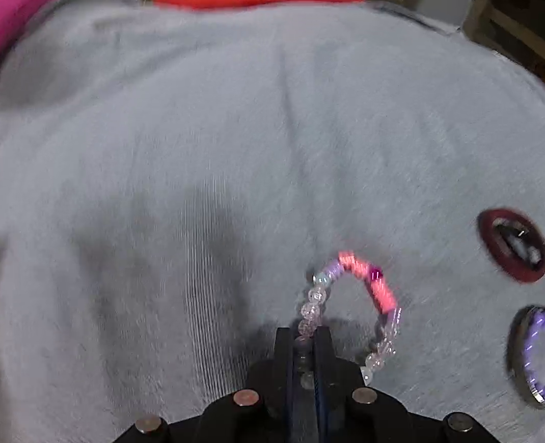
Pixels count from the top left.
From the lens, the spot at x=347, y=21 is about 352 millimeters away.
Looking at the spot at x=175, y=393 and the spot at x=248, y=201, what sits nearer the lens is the spot at x=175, y=393.
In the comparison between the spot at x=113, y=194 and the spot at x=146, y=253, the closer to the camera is the spot at x=146, y=253.
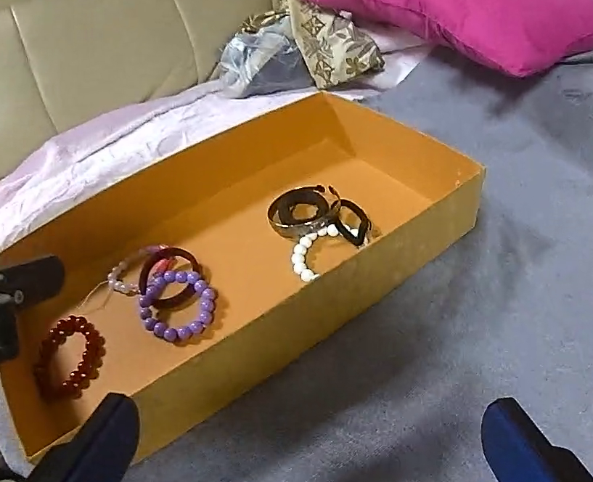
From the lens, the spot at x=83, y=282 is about 351 millimeters away.
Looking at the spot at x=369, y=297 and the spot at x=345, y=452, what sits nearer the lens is the spot at x=345, y=452.
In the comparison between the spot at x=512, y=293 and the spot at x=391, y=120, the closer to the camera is the spot at x=512, y=293.
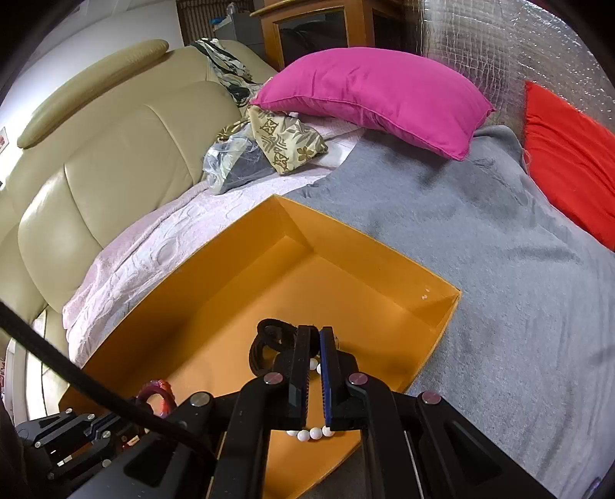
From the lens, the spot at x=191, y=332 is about 213 millimeters away.
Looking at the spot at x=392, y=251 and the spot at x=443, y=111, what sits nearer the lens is the spot at x=392, y=251.
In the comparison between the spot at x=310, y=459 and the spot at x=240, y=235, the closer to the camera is the spot at x=310, y=459.
